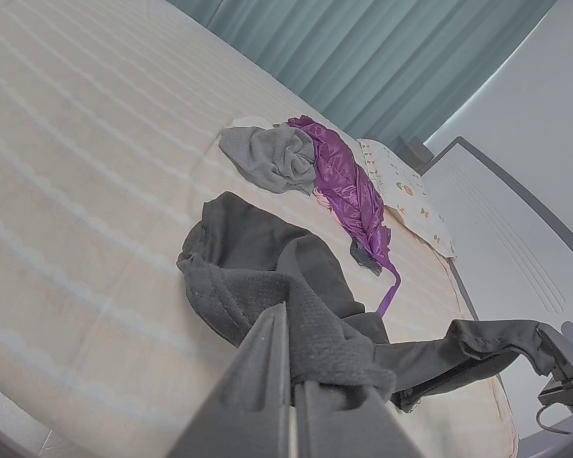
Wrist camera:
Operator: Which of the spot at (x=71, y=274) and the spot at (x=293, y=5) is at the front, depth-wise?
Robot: The spot at (x=71, y=274)
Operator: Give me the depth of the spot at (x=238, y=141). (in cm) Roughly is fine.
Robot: 50 cm
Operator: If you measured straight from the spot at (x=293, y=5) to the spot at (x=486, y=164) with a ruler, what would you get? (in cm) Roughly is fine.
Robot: 143 cm
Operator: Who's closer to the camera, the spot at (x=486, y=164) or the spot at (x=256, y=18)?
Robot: The spot at (x=486, y=164)
